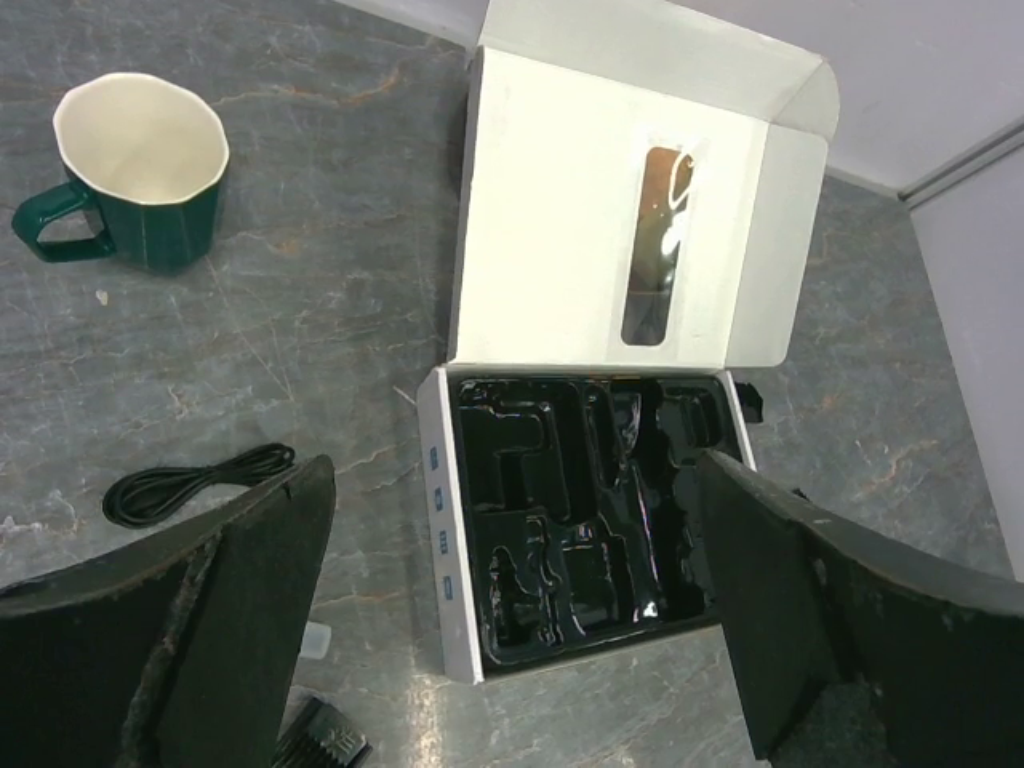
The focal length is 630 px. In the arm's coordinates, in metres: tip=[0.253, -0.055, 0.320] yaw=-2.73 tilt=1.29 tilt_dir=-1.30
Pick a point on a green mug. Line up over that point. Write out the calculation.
Green mug: pixel (144, 144)
Spot straight below the gripper: (323, 573)
Offset right in the picture: about -0.143 m
Offset up in the picture: about 0.235 m
Picture right, in the arm's axes = (cos(yaw), sin(yaw)) = (cos(-2.73), sin(-2.73)) = (-0.916, -0.400)
Picture up, in the arm's axes = (-sin(yaw), cos(yaw)) = (0.400, -0.916)
Move = offset right * picture right + offset up * picture up = -0.143 * (-0.916, -0.400) + 0.235 * (0.400, -0.916) = (0.225, -0.158) m
Target = tip + move = (0.253, -0.055) + (0.225, -0.158) = (0.478, -0.213) m
Length of the move = sqrt(0.225^2 + (-0.158)^2) = 0.275 m
Lined up before the move (within 0.02 m)? 0.275 >= 0.02, so no
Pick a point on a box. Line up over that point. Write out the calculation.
Box: pixel (648, 136)
Spot straight below the gripper: (323, 573)
Offset right in the picture: about 0.178 m
Offset up in the picture: about 0.303 m
Picture right, in the arm's axes = (cos(yaw), sin(yaw)) = (cos(-2.73), sin(-2.73)) = (-0.916, -0.400)
Picture up, in the arm's axes = (-sin(yaw), cos(yaw)) = (0.400, -0.916)
Move = offset right * picture right + offset up * picture up = 0.178 * (-0.916, -0.400) + 0.303 * (0.400, -0.916) = (-0.042, -0.349) m
Target = tip + move = (0.253, -0.055) + (-0.042, -0.349) = (0.211, -0.404) m
Length of the move = sqrt((-0.042)^2 + (-0.349)^2) = 0.352 m
Lined up before the move (within 0.02 m)? 0.352 >= 0.02, so no
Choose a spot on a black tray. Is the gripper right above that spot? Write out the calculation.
Black tray: pixel (578, 468)
Spot straight below the gripper: (323, 573)
Offset right in the picture: about 0.173 m
Offset up in the picture: about 0.079 m
Picture right, in the arm's axes = (cos(yaw), sin(yaw)) = (cos(-2.73), sin(-2.73)) = (-0.916, -0.400)
Picture up, in the arm's axes = (-sin(yaw), cos(yaw)) = (0.400, -0.916)
Move = offset right * picture right + offset up * picture up = 0.173 * (-0.916, -0.400) + 0.079 * (0.400, -0.916) = (-0.127, -0.142) m
Target = tip + move = (0.253, -0.055) + (-0.127, -0.142) = (0.126, -0.197) m
Length of the move = sqrt((-0.127)^2 + (-0.142)^2) = 0.191 m
Lined up (within 0.02 m)? 0.191 >= 0.02, so no
